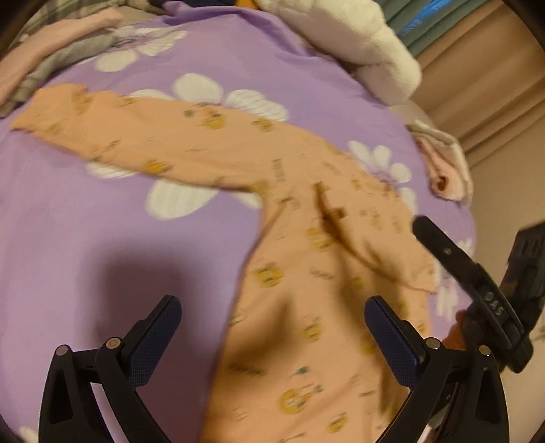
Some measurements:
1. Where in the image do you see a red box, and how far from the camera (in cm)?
This image doesn't seem to have a red box in it.
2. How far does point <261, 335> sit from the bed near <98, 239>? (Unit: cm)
Roughly 14.4 cm in a straight line.
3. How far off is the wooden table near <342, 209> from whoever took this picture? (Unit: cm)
I can't spot any wooden table.
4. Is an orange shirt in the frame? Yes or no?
Yes.
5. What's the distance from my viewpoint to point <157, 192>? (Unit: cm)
Depth: 16.4 cm.
